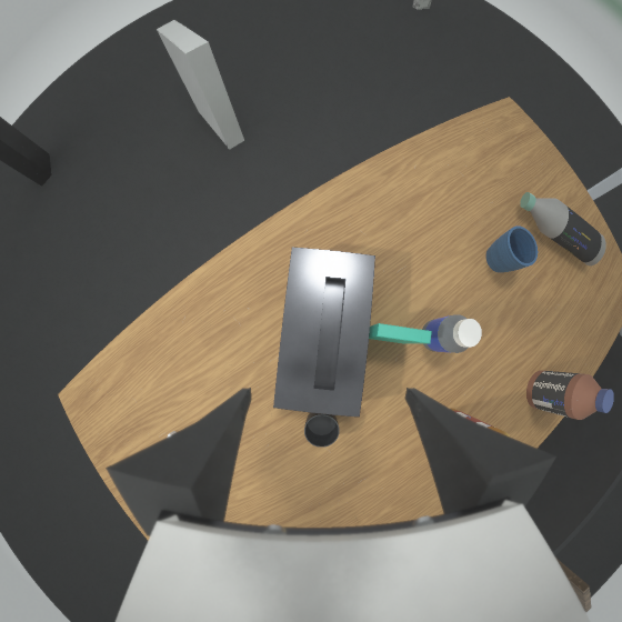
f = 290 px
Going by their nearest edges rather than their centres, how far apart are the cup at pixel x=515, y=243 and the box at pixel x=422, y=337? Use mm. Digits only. 169
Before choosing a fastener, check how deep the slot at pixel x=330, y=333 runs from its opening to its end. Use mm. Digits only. 22
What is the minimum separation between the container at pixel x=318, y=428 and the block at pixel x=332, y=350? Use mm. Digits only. 8
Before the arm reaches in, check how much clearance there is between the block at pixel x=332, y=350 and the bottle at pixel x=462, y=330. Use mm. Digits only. 85
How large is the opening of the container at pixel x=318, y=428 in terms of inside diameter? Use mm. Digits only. 39
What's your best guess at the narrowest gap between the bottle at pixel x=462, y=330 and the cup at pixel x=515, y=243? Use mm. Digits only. 114
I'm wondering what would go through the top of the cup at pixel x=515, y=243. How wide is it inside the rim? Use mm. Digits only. 50
